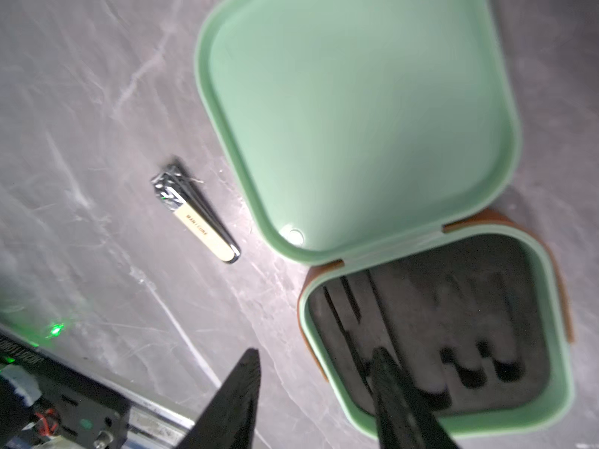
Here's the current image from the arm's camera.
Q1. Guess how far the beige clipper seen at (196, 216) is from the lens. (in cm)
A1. 13.1 centimeters

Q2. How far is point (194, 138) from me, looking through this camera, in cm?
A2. 12.3 centimeters

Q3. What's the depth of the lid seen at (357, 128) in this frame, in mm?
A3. 106 millimeters

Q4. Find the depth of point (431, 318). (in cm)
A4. 12.0 centimeters

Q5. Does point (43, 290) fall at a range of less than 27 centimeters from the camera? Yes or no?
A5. yes

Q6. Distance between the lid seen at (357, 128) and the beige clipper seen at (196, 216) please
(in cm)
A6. 8.9 centimeters

